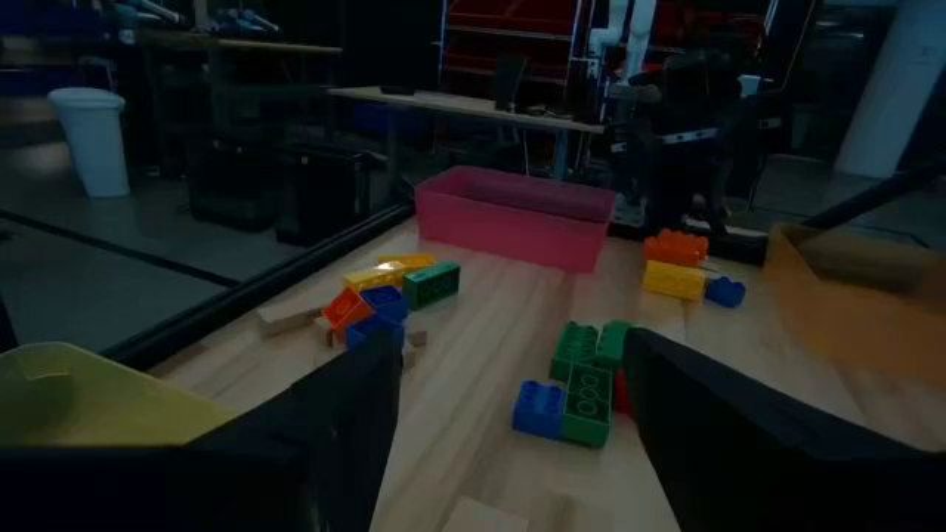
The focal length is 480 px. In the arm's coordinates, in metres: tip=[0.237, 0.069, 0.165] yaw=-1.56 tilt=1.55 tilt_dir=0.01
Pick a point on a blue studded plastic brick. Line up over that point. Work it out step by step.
Blue studded plastic brick: at (540, 404)
Where the gripper would land: below the picture
Offset right in the picture: about 0.049 m
Offset up in the picture: about 0.180 m
Picture right, in the arm's axes = (cos(yaw), sin(yaw)) = (cos(-1.56), sin(-1.56)) = (0.011, -1.000)
Picture up, in the arm's axes = (-sin(yaw), cos(yaw)) = (1.000, 0.011)
Move = offset right * picture right + offset up * picture up = 0.049 * (0.011, -1.000) + 0.180 * (1.000, 0.011) = (0.181, -0.047) m
Goal = tip + move = (0.237, 0.069) + (0.181, -0.047) = (0.418, 0.022) m
Distance to move = sqrt(0.181^2 + (-0.047)^2) = 0.187 m
Already lined up (within 0.02 m)? 0.187 >= 0.02, so no
